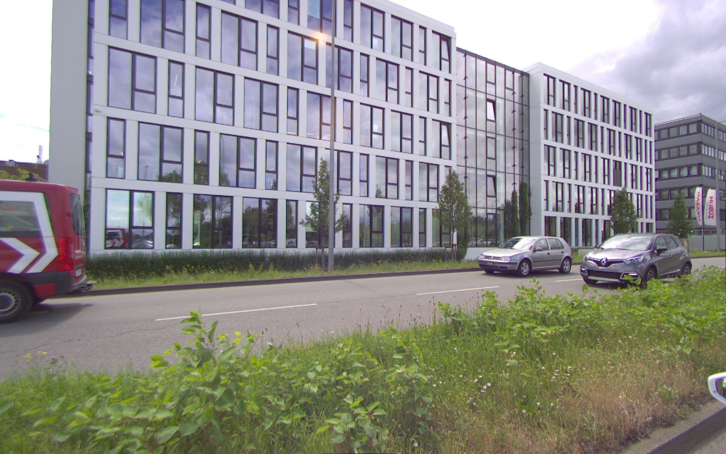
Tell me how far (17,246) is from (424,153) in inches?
1043

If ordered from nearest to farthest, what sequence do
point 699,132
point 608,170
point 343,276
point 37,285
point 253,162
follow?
point 37,285
point 343,276
point 253,162
point 608,170
point 699,132

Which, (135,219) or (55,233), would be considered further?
(135,219)

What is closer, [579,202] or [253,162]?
[253,162]

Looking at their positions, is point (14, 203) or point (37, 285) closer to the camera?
point (14, 203)

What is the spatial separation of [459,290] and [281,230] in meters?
16.1

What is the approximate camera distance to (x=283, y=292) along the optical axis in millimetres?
8986

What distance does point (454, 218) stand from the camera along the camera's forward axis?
24531 mm

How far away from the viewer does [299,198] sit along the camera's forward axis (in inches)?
953

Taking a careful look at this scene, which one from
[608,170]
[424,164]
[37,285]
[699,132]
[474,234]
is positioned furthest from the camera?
[699,132]

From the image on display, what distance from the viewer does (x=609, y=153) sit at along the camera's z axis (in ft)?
147

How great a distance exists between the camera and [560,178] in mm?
39507

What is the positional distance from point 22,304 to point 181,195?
14.0m

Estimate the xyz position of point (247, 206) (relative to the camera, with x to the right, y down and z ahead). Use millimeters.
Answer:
(-9020, -1721, 28325)

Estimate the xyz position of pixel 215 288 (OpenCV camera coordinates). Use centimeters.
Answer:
(-382, 144, 947)

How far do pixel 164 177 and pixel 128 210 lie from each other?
7.98 ft

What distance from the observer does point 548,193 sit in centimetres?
3835

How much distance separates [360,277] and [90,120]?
16479 mm

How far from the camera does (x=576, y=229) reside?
41.0 m

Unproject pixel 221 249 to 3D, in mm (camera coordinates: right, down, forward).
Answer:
(-8137, 1069, 20958)

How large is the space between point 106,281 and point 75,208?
1383mm

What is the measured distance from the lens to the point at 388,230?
27.8 meters

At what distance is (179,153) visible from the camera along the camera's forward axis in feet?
68.3
